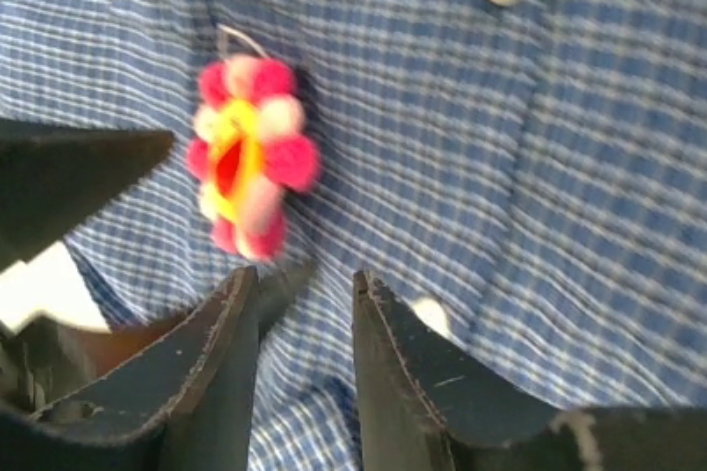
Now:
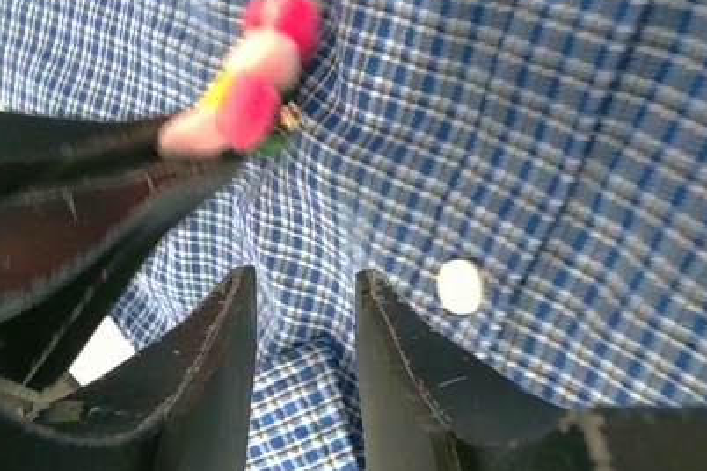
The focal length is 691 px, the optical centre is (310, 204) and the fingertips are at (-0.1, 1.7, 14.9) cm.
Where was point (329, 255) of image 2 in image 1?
[334, 306]
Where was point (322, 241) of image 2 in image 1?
[326, 292]
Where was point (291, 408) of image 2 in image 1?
[307, 446]
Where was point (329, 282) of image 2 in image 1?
[335, 330]
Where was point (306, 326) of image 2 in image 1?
[317, 370]
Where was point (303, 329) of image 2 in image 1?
[314, 373]
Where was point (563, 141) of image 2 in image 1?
[493, 195]
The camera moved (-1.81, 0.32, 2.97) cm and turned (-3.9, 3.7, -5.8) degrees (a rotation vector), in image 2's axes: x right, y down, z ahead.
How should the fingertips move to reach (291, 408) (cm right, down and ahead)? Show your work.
Match in image 1: (307, 446)
Lens distortion: small
Without the rotation = (307, 446) rotated by (3.9, -3.7, 5.8) degrees = (241, 391)
Disparity in x = 241 − 291 = -50 px
Pixels from centre = 241 − 310 = -69 px
Depth = (focal length × move right − pixels from centre × move ahead) ÷ disparity = (691 × (-1.81) − (-69) × 2.97) ÷ (-50) = (-1250.71 − (-204.93)) ÷ (-50) = -1045.78 ÷ (-50) = 20.9 cm
Right of the camera = (x − centre x) × depth ÷ focal length = (291 − 310) × 20.9 ÷ 691 = -0.6 cm
Down from the camera = (y − centre y) × depth ÷ focal length = (408 − 204) × 20.9 ÷ 691 = 6.2 cm
Offset = (right, down, depth) − fingertips = (-0.6, 6.2, 20.9) − (-0.1, 1.7, 14.9) = (-0.5, 4.5, 6.0) cm
If I closed now, would that point be between the fingertips? no
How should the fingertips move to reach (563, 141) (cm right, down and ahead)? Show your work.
Match in image 1: (493, 195)
Lens distortion: small
Without the rotation = (493, 195) rotated by (3.9, -3.7, 5.8) degrees = (449, 164)
Disparity in x = 449 − 563 = -114 px
Pixels from centre = 449 − 310 = 139 px
Depth = (focal length × move right − pixels from centre × move ahead) ÷ disparity = (691 × (-1.81) − 139 × 2.97) ÷ (-114) = (-1250.71 − 412.83) ÷ (-114) = -1663.54 ÷ (-114) = 14.6 cm
Right of the camera = (x − centre x) × depth ÷ focal length = (563 − 310) × 14.6 ÷ 691 = 5.3 cm
Down from the camera = (y − centre y) × depth ÷ focal length = (141 − 204) × 14.6 ÷ 691 = -1.3 cm
Offset = (right, down, depth) − fingertips = (5.3, -1.3, 14.6) − (-0.1, 1.7, 14.9) = (5.4, -3.0, -0.3) cm
If I closed now, would that point be between the fingertips? no
